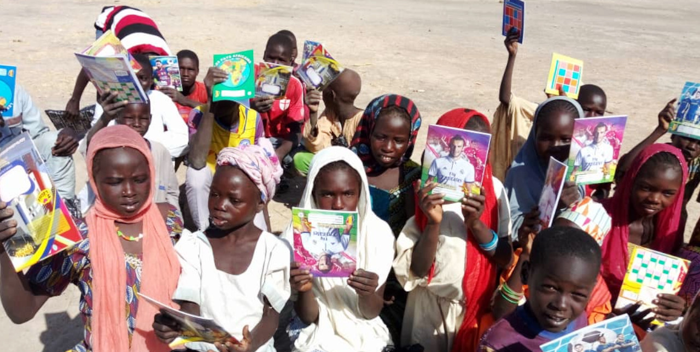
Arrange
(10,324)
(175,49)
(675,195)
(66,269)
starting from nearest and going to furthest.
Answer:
(66,269)
(675,195)
(10,324)
(175,49)

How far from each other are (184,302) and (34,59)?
34.6 feet

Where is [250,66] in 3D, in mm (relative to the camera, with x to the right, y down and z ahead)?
(-781, -862, 4402)

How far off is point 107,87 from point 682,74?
12.6 metres

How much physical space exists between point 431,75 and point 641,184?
8.63m

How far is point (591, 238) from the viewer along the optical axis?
2.62 metres

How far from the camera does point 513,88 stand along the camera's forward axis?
1093 centimetres

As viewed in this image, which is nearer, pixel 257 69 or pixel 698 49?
pixel 257 69

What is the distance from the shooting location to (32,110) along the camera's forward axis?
4.99 metres

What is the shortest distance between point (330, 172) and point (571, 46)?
45.8 feet

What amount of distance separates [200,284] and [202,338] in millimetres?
451

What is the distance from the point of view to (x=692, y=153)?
427 centimetres

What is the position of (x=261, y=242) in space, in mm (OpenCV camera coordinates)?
(-496, 371, 3121)

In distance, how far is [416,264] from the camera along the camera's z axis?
3.29 meters

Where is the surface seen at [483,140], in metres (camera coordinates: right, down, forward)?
(0.72, -0.19, 3.03)

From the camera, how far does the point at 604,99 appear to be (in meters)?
5.06

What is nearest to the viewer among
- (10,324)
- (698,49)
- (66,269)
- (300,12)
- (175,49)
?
(66,269)

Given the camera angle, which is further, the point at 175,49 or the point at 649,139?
the point at 175,49

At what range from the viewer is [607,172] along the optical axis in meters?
3.50

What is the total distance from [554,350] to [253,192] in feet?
5.68

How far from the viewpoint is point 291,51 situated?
6355mm

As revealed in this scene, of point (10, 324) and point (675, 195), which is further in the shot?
point (10, 324)

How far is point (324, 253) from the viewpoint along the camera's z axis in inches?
113
